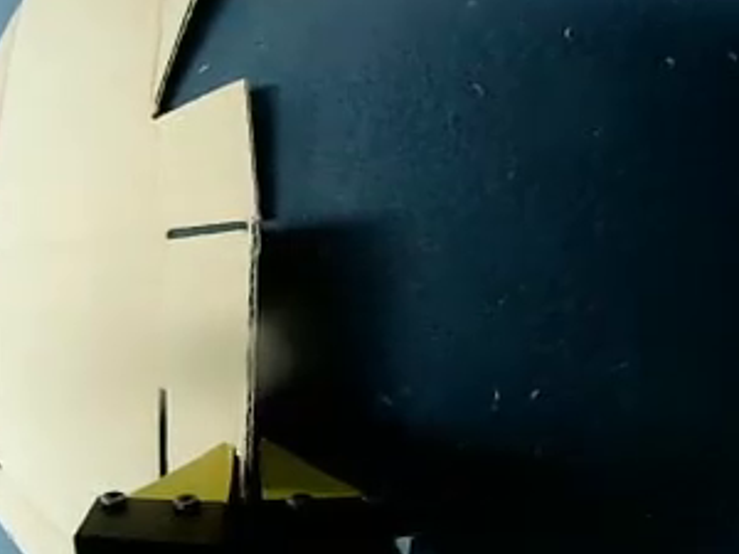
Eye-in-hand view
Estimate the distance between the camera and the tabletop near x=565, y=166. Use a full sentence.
The tabletop near x=565, y=166 is at a depth of 8.5 centimetres.
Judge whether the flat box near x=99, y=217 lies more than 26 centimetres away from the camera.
no
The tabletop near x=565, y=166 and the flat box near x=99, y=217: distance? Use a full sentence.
The tabletop near x=565, y=166 and the flat box near x=99, y=217 sit about 15.4 centimetres from each other.
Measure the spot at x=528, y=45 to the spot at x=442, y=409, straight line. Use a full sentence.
The 3D distance between the spot at x=528, y=45 and the spot at x=442, y=409 comes to 7.0 centimetres.
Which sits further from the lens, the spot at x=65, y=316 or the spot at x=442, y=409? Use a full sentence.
Out of the spot at x=442, y=409 and the spot at x=65, y=316, the one further from the camera is the spot at x=65, y=316.
